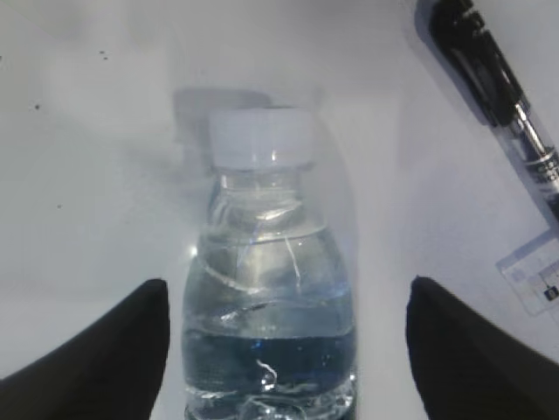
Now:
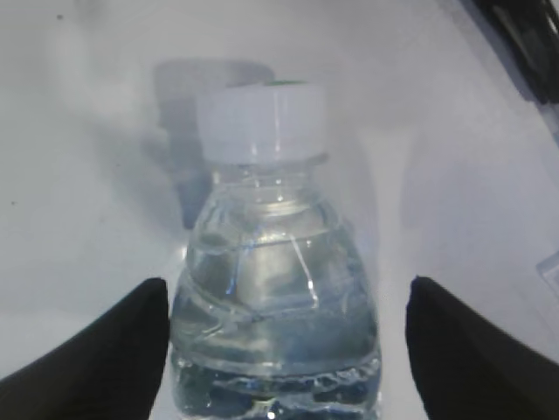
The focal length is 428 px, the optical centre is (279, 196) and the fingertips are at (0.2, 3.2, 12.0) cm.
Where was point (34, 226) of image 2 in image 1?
[71, 224]
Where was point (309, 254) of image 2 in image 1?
[299, 251]
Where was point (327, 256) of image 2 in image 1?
[315, 254]
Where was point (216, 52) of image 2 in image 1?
[226, 81]
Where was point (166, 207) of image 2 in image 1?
[181, 207]
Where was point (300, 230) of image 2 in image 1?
[292, 230]
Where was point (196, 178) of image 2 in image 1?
[206, 183]
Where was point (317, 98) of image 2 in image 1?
[306, 119]
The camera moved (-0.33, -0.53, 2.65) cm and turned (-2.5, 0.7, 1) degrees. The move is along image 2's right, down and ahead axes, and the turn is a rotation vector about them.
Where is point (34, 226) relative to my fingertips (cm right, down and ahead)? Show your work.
In image 1: (71, 224)
Lens distortion: small
With the camera's turn undone = (71, 224) rotated by (2.5, -0.7, -1) degrees = (65, 209)
Parallax in x = 65 - 34 = 31 px
Pixels from centre = 65 - 279 = -214 px
Depth = (focal length × move right - pixels from centre × move ahead) / parallax = (428 × (-0.33) - (-214) × 2.65) / 31 = (-141.24 - (-567.1)) / 31 = 425.86 / 31 = 13.7 cm
Right of the camera = (x - centre x) × depth / focal length = (34 - 279) × 13.7 / 428 = -7.8 cm
Down from the camera = (y - centre y) × depth / focal length = (226 - 196) × 13.7 / 428 = 1.0 cm
Offset = (right, down, depth) - fingertips = (-7.8, 1.0, 13.7) - (0.2, 3.2, 12.0) = (-8.0, -2.2, 1.7) cm
Between the fingers? no
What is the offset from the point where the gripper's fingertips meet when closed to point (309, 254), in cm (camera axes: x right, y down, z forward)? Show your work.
In image 1: (299, 251)
Lens distortion: small
With the camera's turn undone = (299, 251) rotated by (2.5, -0.7, -1) degrees = (294, 232)
Parallax in y = 232 - 254 = -22 px
Pixels from centre = 232 - 196 = 36 px
Depth = (focal length × move down - pixels from centre × move ahead) / parallax = (428 × (-0.53) - 36 × 2.65) / (-22) = (-226.84 - 95.4) / (-22) = -322.24 / (-22) = 14.6 cm
Right of the camera = (x - centre x) × depth / focal length = (309 - 279) × 14.6 / 428 = 1.0 cm
Down from the camera = (y - centre y) × depth / focal length = (254 - 196) × 14.6 / 428 = 2.0 cm
Offset = (right, down, depth) - fingertips = (1.0, 2.0, 14.6) - (0.2, 3.2, 12.0) = (0.8, -1.2, 2.6) cm
Between the fingers? no
